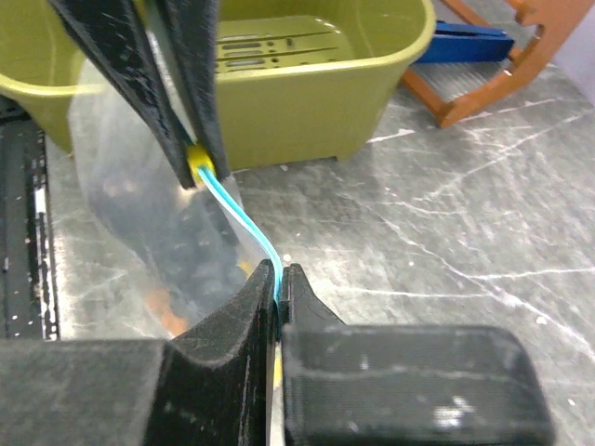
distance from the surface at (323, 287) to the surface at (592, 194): 36.0 centimetres
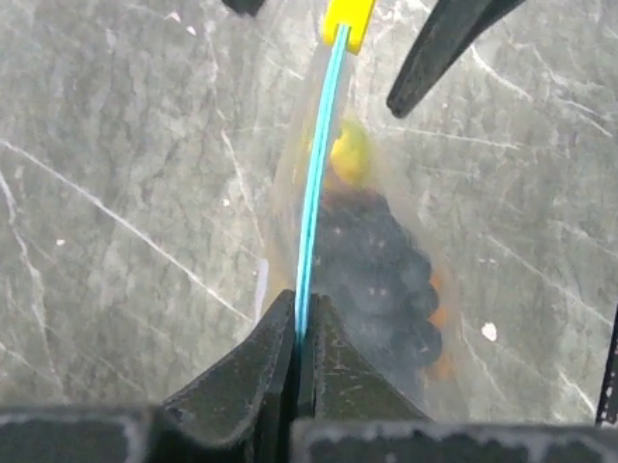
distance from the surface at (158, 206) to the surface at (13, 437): 36.5 centimetres
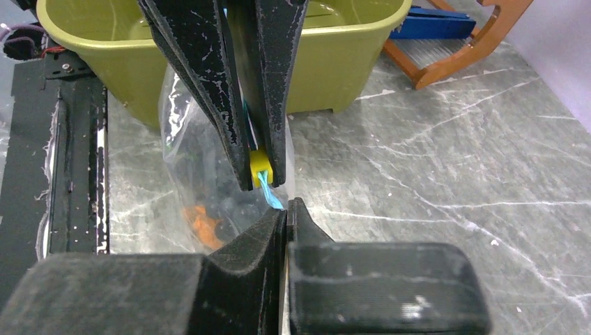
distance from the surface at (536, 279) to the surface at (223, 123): 43.3 centimetres
